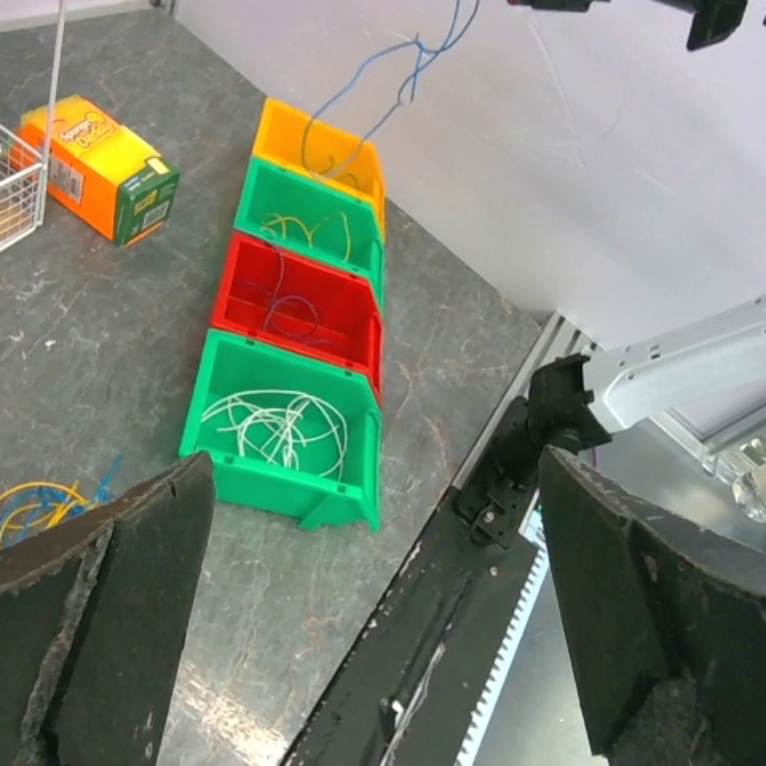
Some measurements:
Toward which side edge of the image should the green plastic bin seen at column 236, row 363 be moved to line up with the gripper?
right
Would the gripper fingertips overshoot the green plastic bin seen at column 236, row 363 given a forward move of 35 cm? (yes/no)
yes
